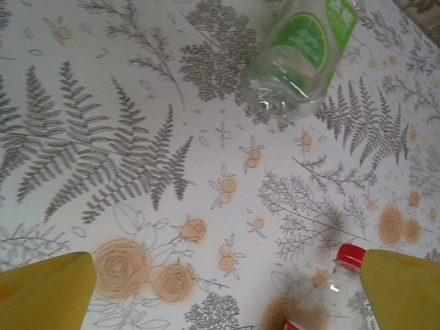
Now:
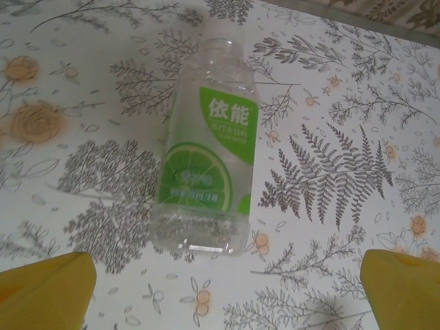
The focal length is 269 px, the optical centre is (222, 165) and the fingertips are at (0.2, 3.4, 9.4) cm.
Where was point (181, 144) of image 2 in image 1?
[306, 12]
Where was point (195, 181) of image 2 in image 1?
[308, 40]
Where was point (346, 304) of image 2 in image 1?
[347, 223]
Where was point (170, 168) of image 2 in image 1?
[291, 25]
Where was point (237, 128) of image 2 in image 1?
[342, 25]
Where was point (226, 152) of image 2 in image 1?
[331, 35]
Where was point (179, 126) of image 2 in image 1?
[306, 2]
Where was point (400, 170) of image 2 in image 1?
[415, 152]
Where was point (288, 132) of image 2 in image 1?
[349, 76]
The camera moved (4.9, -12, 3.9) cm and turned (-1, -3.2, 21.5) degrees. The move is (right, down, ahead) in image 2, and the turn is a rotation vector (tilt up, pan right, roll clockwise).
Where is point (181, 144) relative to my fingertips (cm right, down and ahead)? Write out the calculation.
Same point in image 1: (306, 12)
Lens distortion: small
Without the rotation = (306, 12) rotated by (1, 3.2, -21.5) degrees = (259, -20)
Disparity in y = -20 - 144 = -164 px
Pixels from centre = -20 - 165 = -185 px
Depth = (focal length * move down - pixels from centre * move ahead) / disparity = (269 * (-12) - (-185) * 3.9) / (-164) = (-3228 - (-721.5)) / (-164) = -2506.5 / (-164) = 15.3 cm
Right of the camera = (x - centre x) * depth / focal length = (181 - 222) * 15.3 / 269 = -2.3 cm
Down from the camera = (y - centre y) * depth / focal length = (144 - 165) * 15.3 / 269 = -1.2 cm
From the fingertips = (right, down, depth) - fingertips = (-2.3, -1.2, 15.3) - (0.2, 3.4, 9.4) = (-2.5, -4.6, 5.9) cm
Between the fingers? no
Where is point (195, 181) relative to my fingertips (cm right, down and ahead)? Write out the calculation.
Same point in image 1: (308, 40)
Lens distortion: small
Without the rotation = (308, 40) rotated by (1, 3.2, -21.5) degrees = (271, 6)
Disparity in y = 6 - 181 = -175 px
Pixels from centre = 6 - 165 = -159 px
Depth = (focal length * move down - pixels from centre * move ahead) / disparity = (269 * (-12) - (-159) * 3.9) / (-175) = (-3228 - (-620.1)) / (-175) = -2607.9 / (-175) = 14.9 cm
Right of the camera = (x - centre x) * depth / focal length = (195 - 222) * 14.9 / 269 = -1.5 cm
Down from the camera = (y - centre y) * depth / focal length = (181 - 165) * 14.9 / 269 = 0.9 cm
From the fingertips = (right, down, depth) - fingertips = (-1.5, 0.9, 14.9) - (0.2, 3.4, 9.4) = (-1.7, -2.5, 5.5) cm
Between the fingers? no
